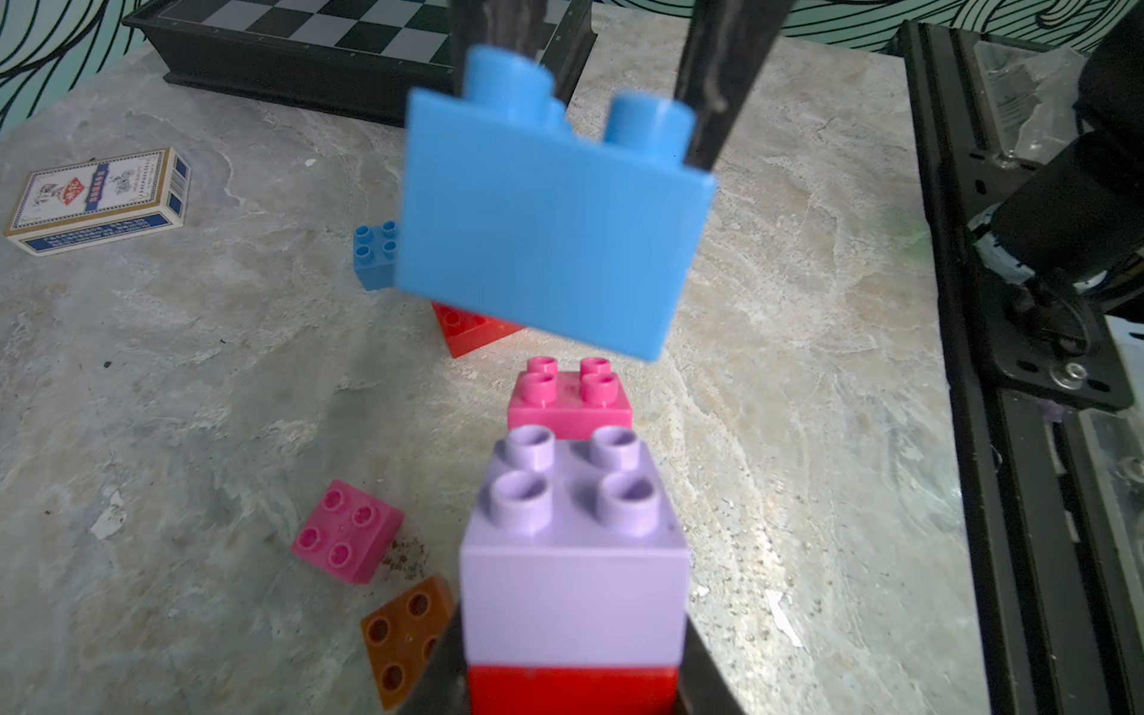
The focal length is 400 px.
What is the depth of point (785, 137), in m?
0.329
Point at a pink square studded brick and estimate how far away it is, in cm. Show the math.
Pixel: (570, 402)
Edges: (511, 398), (628, 399)
Size in the image = sqrt((628 - 511)^2 + (399 - 398)^2) = 117 px
Physical size: about 2.7 cm
Distance = focal length * physical size / size in the image = 400 * 2.7 / 117 = 9.2 cm
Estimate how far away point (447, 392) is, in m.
0.221
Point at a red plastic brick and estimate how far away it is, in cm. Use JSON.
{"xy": [570, 686], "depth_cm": 5.7}
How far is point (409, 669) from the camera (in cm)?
15.1
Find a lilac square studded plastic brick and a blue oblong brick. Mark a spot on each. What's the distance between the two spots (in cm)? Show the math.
Lilac square studded plastic brick: at (575, 556), depth: about 5.1 cm
Blue oblong brick: at (551, 229), depth: about 5.3 cm
Difference in the image plane: about 4.0 cm
Depth difference = 5.3 - 5.1 = 0.2 cm
Straight-line distance = sqrt(difference in the image plane^2 + depth difference^2) = sqrt(4.0^2 + 0.2^2) = 4.0 cm
